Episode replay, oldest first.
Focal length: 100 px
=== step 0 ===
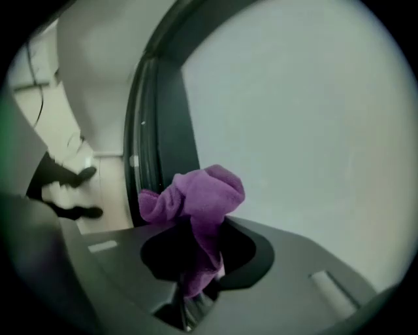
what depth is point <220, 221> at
About 8.2 cm

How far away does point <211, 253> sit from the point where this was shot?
About 8.0 cm

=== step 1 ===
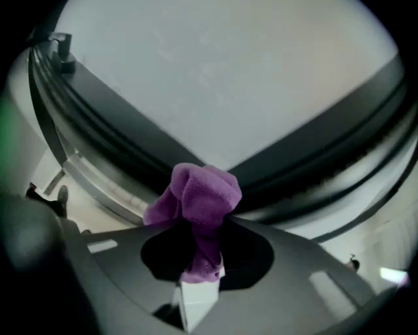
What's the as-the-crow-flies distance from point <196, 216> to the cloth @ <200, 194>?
About 2.0 cm

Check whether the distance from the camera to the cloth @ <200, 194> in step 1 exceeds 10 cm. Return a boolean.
False

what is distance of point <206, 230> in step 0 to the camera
About 8.2 cm

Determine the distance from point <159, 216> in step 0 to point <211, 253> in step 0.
About 6.4 cm

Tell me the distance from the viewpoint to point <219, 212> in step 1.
About 8.5 cm

